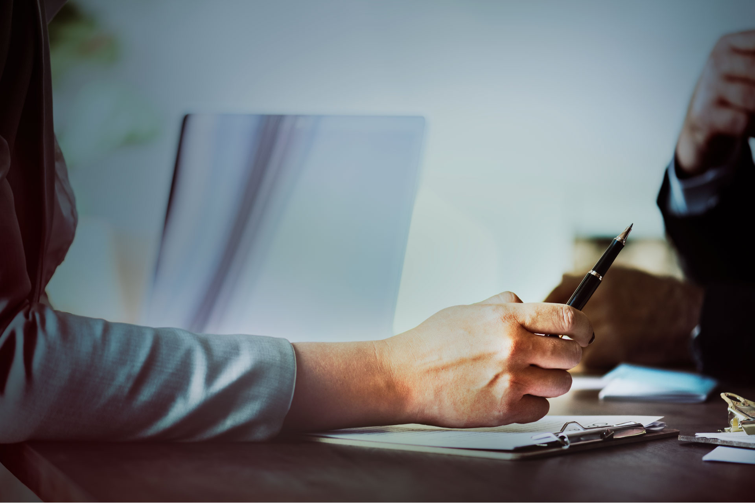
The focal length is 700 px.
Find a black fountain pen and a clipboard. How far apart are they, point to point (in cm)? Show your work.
Black fountain pen: at (597, 273), depth ≈ 48.6 cm
Clipboard: at (540, 442), depth ≈ 41.2 cm
Gap in the image plane ≈ 11.2 cm
Depth gap = 48.6 - 41.2 = 7.4 cm
Distance = sqrt(gap in the image plane^2 + depth gap^2) = sqrt(11.2^2 + 7.4^2) = 13.4 cm
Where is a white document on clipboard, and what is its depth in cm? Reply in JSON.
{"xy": [476, 434], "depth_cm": 45.2}
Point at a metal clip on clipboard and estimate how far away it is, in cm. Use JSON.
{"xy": [594, 433], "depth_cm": 44.0}
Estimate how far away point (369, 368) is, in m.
0.46
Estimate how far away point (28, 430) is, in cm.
38.2
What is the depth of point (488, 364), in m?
0.45
